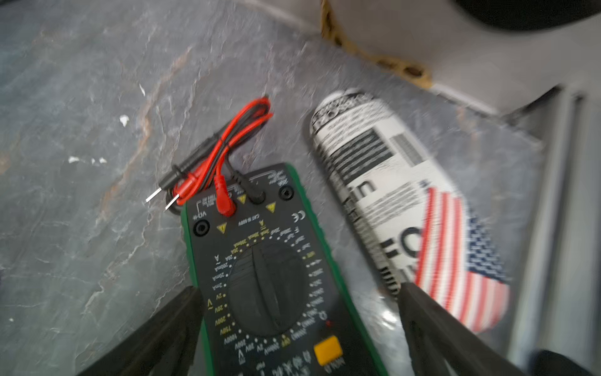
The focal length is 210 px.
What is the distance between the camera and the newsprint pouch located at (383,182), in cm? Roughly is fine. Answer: 12
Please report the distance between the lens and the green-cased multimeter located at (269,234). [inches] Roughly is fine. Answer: 5
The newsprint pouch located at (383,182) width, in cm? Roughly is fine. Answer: 6
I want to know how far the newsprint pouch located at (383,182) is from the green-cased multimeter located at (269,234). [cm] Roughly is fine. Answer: 7
